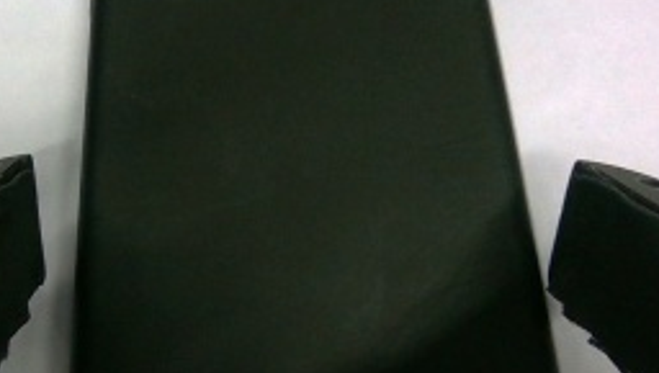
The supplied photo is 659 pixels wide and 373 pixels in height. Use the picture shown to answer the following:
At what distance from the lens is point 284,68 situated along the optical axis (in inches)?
3.76

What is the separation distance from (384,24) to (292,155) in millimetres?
29

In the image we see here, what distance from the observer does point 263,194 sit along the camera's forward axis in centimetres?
9.0

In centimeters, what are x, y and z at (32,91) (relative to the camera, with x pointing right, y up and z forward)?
(-5.9, 1.9, 10.3)

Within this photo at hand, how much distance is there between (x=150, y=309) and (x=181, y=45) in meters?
0.045

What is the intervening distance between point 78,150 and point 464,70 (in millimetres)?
70

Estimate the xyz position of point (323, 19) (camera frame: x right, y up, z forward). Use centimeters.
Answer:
(-0.1, 3.0, 9.8)

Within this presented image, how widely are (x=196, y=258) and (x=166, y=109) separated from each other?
2.6 centimetres

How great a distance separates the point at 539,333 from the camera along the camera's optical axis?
0.091 m

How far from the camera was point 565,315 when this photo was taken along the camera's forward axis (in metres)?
0.091

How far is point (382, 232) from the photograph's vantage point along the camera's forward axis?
91 millimetres

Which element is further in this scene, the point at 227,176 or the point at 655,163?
the point at 655,163

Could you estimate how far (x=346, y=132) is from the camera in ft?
0.309

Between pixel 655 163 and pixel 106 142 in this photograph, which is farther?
pixel 655 163

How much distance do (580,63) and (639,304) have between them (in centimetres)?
5.8

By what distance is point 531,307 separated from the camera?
92mm

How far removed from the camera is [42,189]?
0.096m

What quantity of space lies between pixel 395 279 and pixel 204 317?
0.030 m

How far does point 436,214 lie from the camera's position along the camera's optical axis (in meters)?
0.093

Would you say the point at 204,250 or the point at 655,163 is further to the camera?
the point at 655,163

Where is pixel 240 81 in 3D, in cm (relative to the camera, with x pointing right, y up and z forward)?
(-1.5, 1.8, 9.4)
